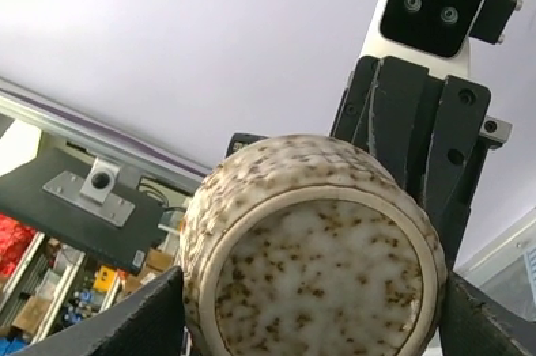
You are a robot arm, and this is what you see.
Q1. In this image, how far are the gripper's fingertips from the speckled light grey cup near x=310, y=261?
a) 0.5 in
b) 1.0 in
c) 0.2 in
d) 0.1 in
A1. b

